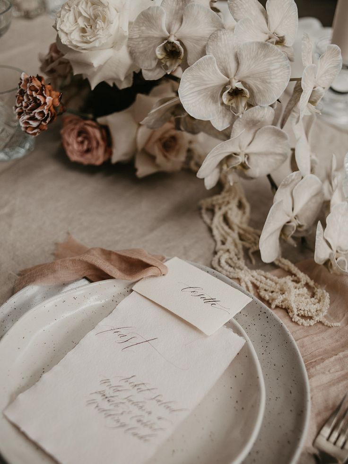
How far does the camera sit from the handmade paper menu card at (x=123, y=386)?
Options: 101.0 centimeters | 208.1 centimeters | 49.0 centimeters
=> 49.0 centimeters
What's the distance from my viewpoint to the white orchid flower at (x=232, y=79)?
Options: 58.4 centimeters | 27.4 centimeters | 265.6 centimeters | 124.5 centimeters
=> 58.4 centimeters
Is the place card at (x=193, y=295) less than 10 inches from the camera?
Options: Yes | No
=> No
